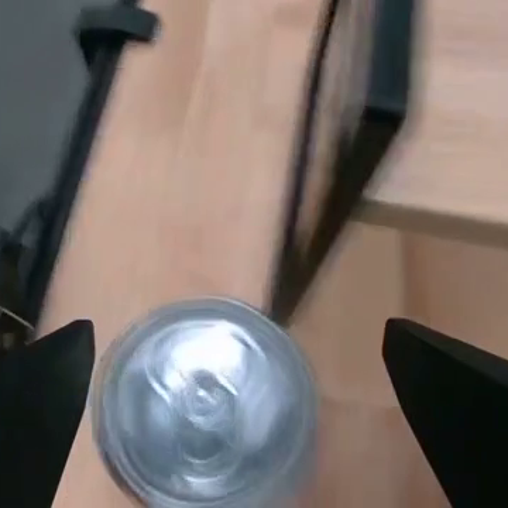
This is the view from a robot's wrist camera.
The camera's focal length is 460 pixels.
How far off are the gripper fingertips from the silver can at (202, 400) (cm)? 2.2 centimeters
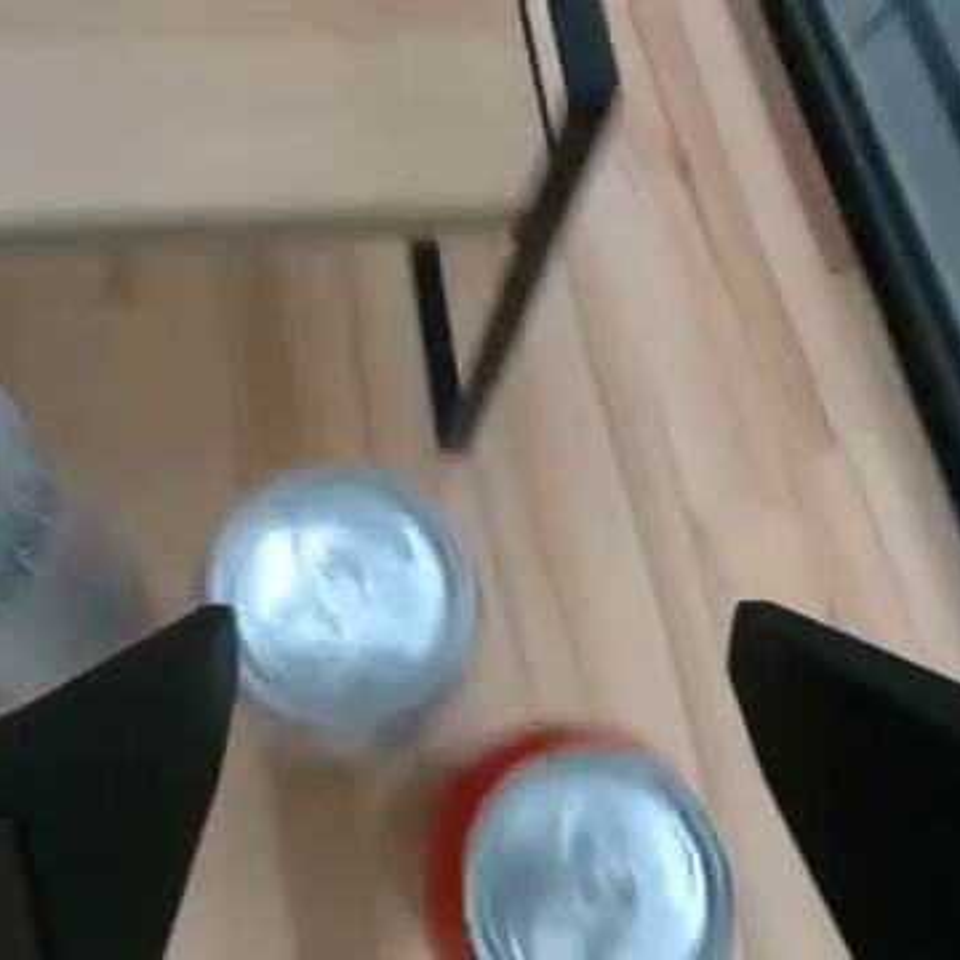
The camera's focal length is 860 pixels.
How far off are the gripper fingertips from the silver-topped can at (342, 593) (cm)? 7.7 centimeters
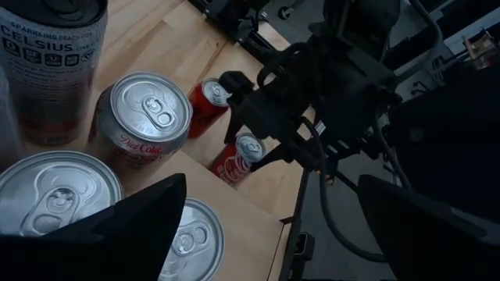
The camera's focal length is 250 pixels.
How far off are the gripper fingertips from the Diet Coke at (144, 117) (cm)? 10.4 centimeters
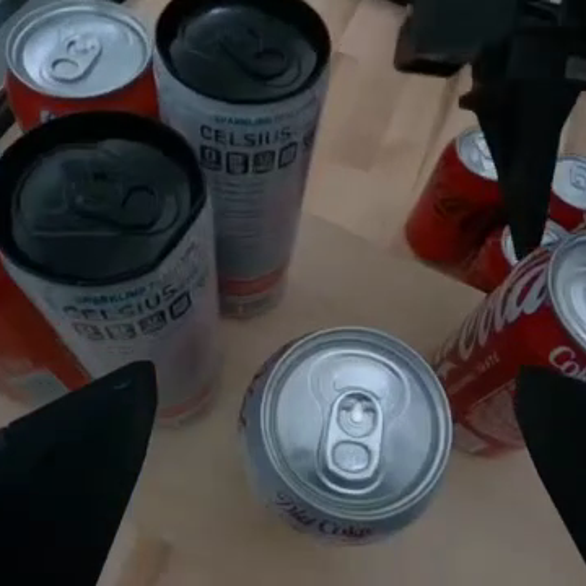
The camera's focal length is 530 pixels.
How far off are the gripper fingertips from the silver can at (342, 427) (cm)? 4.2 centimeters
